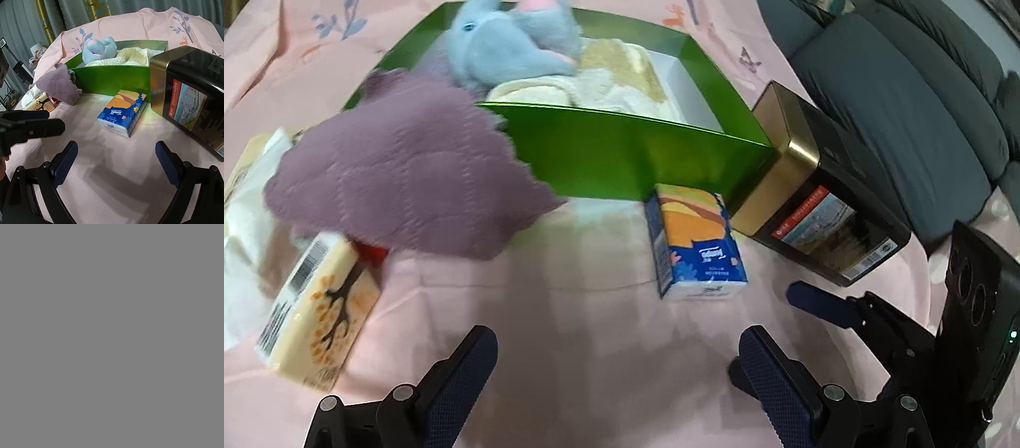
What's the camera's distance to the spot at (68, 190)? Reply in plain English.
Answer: Roughly 107mm.
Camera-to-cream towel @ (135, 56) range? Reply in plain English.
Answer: The depth is 238mm.
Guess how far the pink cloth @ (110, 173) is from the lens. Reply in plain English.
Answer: I'd estimate 117mm.
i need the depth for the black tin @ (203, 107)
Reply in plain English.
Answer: 75mm or so.
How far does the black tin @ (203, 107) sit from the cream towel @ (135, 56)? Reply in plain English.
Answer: 213mm
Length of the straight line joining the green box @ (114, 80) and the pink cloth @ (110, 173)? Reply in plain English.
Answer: Approximately 145mm.
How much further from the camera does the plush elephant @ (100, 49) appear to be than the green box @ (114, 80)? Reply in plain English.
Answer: 29mm more distance.
